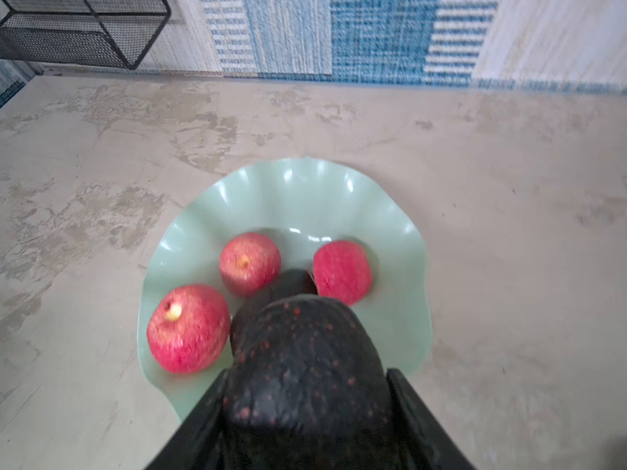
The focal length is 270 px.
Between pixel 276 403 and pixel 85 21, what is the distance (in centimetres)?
65.0

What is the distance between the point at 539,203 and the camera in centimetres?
29.3

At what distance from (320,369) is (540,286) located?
275 millimetres

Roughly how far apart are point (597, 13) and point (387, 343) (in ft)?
1.449

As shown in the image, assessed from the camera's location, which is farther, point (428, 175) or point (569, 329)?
point (428, 175)

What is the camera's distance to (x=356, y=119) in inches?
15.02

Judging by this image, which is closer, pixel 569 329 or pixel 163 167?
pixel 569 329

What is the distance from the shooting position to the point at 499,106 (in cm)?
36.6

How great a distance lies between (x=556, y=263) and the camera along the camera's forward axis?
261 millimetres

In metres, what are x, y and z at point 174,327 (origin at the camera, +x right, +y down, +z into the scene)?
(-0.091, 0.057, 0.178)

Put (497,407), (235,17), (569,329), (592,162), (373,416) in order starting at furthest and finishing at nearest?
(235,17), (592,162), (569,329), (497,407), (373,416)

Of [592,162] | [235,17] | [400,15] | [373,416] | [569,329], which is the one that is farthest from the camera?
[235,17]

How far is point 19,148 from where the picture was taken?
0.430m

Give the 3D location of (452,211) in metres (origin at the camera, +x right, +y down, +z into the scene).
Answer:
(0.150, -0.024, 0.297)

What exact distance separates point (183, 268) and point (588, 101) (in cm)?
52.5

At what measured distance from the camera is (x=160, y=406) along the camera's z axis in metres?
0.237

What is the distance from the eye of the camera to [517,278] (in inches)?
10.13

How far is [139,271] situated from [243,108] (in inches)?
10.35

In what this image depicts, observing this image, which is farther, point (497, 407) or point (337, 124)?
point (337, 124)

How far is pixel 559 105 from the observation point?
357mm

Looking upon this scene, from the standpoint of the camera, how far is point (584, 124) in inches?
13.31

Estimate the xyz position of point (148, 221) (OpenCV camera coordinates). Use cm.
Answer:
(-20.4, -1.6, 33.4)

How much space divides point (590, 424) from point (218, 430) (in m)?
0.275
